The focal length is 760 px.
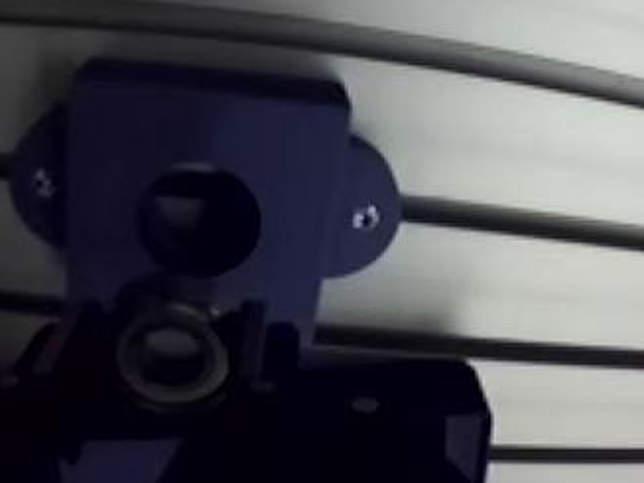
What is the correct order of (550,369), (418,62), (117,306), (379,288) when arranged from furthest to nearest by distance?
(550,369) → (379,288) → (418,62) → (117,306)

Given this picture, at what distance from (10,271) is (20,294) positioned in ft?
0.05

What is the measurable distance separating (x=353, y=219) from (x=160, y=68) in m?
0.07

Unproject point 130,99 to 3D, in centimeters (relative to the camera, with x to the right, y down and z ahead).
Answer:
(-5.0, -3.7, 19.0)

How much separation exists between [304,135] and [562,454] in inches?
7.30

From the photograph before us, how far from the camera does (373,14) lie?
208mm

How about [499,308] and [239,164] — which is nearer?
[239,164]

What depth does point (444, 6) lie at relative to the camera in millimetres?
208

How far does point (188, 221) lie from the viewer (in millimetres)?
227

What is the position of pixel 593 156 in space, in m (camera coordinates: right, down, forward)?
(0.088, -0.028, 0.232)

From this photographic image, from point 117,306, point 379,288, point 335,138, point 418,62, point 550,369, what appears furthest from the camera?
point 550,369

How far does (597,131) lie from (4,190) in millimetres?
190

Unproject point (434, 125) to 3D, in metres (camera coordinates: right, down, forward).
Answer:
(0.034, -0.035, 0.225)

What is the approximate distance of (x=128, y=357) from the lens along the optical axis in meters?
0.17

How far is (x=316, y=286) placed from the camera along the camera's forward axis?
21.8 centimetres

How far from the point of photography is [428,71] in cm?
21.7

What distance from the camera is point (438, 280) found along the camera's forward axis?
0.25 meters

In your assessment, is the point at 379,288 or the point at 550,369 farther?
the point at 550,369

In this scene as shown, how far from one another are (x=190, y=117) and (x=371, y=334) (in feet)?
0.35

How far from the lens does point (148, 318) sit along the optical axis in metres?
0.17

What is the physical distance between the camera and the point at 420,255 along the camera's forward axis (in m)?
0.24

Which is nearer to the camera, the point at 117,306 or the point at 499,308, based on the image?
the point at 117,306

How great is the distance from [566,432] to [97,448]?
183mm
